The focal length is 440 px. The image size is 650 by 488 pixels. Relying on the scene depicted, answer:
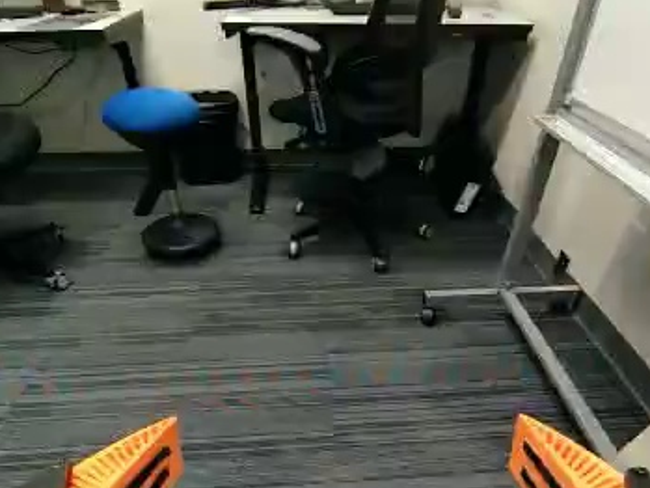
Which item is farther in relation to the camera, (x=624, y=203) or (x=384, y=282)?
(x=384, y=282)

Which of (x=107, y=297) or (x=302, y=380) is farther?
(x=107, y=297)

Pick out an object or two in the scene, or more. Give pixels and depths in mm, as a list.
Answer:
- blue stool [153, 114]: 1565 mm

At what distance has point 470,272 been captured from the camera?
178.2 centimetres

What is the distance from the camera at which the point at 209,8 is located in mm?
2162

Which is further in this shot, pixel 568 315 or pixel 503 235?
pixel 503 235

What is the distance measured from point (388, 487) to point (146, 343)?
0.901 meters

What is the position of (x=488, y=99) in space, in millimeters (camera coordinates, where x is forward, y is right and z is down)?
(2380, 822, -706)

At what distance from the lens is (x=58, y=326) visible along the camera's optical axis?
150.5 cm

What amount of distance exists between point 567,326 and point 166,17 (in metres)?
2.250

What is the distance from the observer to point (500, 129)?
7.348 ft

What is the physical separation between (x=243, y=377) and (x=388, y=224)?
43.30 inches

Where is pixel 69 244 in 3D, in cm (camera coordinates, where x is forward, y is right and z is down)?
(196.3, -109.7, 1.1)

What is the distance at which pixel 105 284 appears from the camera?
5.653 ft

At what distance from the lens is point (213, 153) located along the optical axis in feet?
7.979

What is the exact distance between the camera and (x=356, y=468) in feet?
3.371

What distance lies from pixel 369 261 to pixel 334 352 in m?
0.565

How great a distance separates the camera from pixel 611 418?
3.763ft
